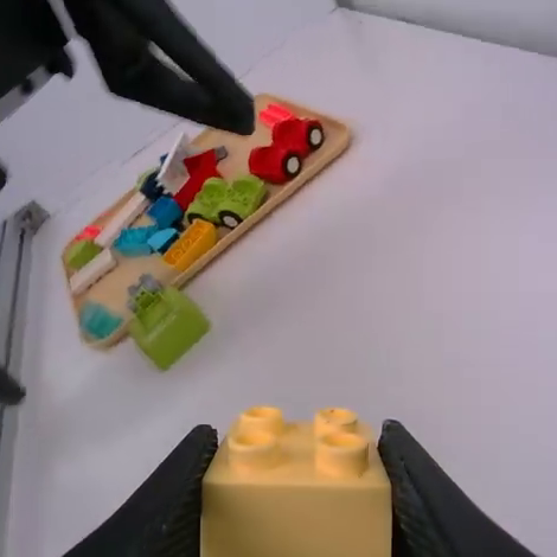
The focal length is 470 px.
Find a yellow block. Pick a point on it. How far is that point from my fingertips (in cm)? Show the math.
Where the fingertips would meet: pixel (296, 448), depth ≈ 9.5 cm
Yellow block: pixel (296, 492), depth ≈ 7.3 cm
Ahead = object depth − fingertip depth = 7.3 − 9.5 = -2.2 cm
Right of the fingertips ≈ 0.0 cm
Down from the fingertips ≈ -0.1 cm
Straight-line distance = √(ahead² + right² + down²) = √((-2.2)² + 0.0² + (-0.1)²) = 2.2 cm
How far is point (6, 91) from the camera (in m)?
0.163
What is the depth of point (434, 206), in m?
0.405
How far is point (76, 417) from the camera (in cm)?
44.3
